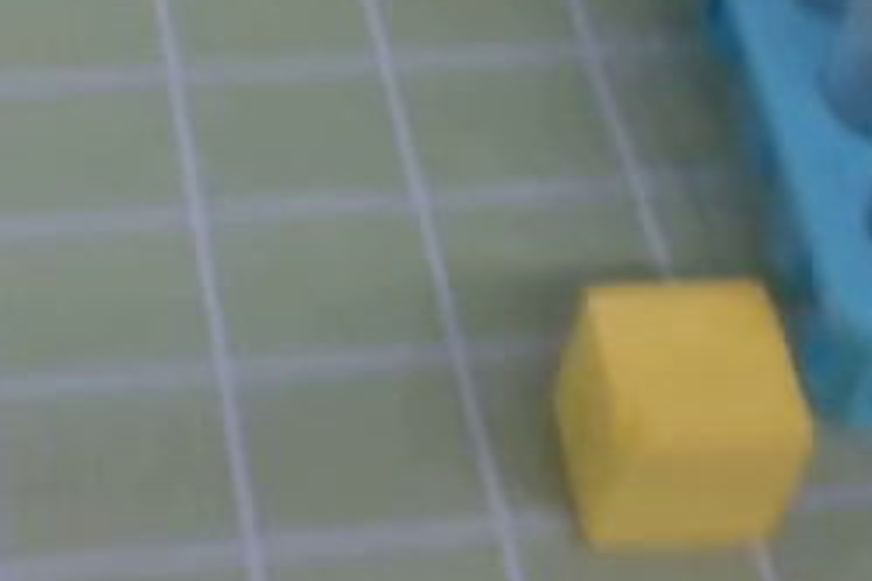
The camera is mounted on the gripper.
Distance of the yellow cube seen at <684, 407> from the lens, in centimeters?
40.3 cm
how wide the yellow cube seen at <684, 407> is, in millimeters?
53 mm
